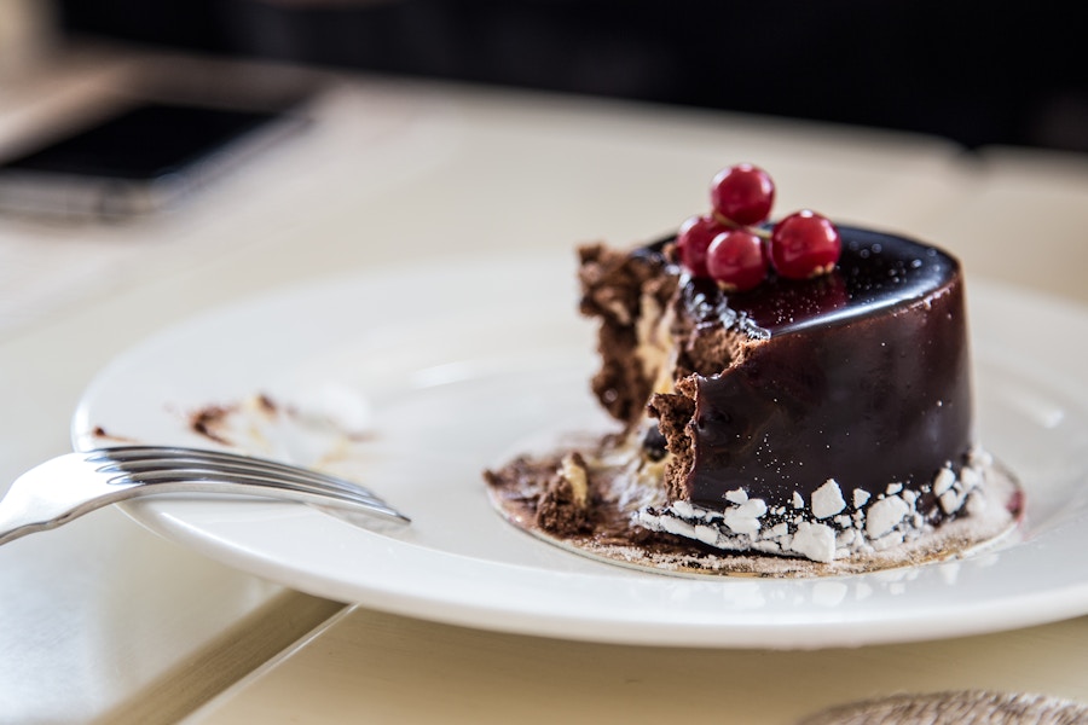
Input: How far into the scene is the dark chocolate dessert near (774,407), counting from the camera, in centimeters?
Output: I'd say 33.1 centimeters.
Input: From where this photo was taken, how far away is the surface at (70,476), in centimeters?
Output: The surface at (70,476) sits about 30.7 centimeters away.
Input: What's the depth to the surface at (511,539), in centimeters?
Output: 33.9 centimeters.
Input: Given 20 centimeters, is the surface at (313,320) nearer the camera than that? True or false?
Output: False
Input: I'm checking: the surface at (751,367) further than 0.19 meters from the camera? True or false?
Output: True
